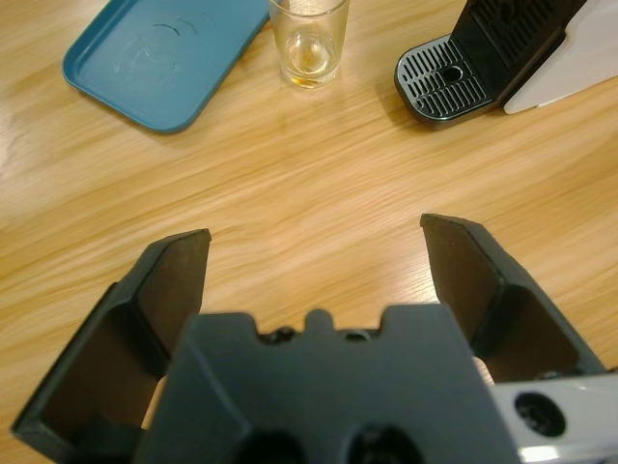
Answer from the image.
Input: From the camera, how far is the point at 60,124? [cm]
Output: Roughly 30.4 centimeters from the viewpoint.
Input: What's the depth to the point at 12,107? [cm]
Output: Estimated at 30.6 centimeters.
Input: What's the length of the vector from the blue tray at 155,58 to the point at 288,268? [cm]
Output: They're about 27.4 centimeters apart.
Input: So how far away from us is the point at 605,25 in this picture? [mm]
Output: 190 millimeters, roughly.
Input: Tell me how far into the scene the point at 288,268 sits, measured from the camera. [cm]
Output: 27.9 centimeters or so.
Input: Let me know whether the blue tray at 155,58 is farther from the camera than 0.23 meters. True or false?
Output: true
